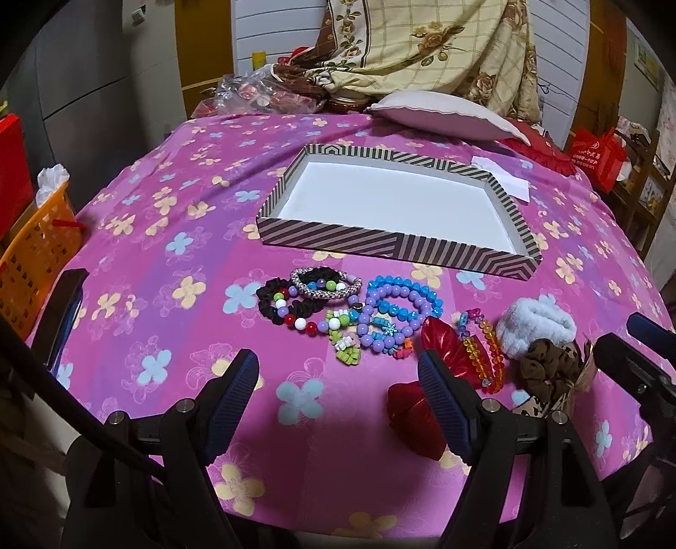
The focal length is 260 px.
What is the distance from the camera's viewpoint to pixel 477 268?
0.27 metres

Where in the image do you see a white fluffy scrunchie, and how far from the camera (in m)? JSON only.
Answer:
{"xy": [535, 323], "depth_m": 0.170}

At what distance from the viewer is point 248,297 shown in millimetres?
240

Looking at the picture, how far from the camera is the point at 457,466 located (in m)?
0.14

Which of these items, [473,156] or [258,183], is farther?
[473,156]

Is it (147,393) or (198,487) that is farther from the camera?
(147,393)

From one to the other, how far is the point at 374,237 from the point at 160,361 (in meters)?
0.24

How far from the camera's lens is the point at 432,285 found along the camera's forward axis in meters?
0.26

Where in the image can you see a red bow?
(444,351)

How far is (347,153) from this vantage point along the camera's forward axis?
413mm

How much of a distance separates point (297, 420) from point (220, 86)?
962 millimetres

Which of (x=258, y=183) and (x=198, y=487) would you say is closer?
(x=198, y=487)

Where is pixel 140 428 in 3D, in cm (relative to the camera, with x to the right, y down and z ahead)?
(-6.3, 4.8, 5.4)

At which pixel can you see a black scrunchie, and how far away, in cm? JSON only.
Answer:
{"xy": [267, 291], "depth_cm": 22.5}

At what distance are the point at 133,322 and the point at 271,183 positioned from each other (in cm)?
28.4

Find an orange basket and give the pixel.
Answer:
(36, 262)

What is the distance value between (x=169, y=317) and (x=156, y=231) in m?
0.16

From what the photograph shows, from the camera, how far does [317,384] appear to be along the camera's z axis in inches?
7.36

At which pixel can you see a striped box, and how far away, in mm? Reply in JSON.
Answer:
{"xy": [380, 243], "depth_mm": 260}

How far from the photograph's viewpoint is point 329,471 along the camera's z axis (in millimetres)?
142

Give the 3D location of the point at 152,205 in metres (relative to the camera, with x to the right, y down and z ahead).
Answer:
(-0.292, -0.112, 0.327)

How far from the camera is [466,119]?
49.1cm

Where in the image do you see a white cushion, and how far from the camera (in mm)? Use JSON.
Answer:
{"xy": [440, 115], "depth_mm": 495}
